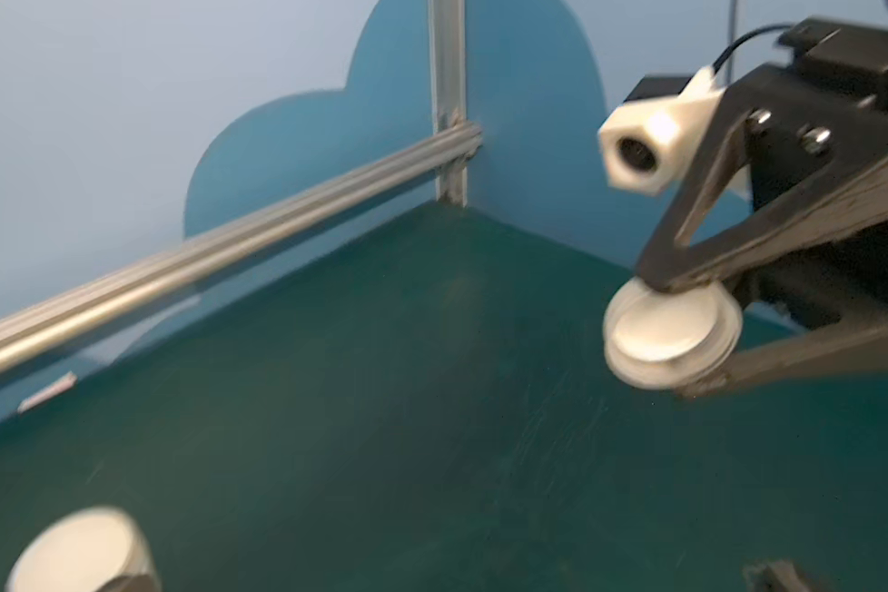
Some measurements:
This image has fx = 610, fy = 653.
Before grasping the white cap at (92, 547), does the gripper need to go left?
yep
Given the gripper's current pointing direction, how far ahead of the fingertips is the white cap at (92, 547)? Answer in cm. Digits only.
7.8
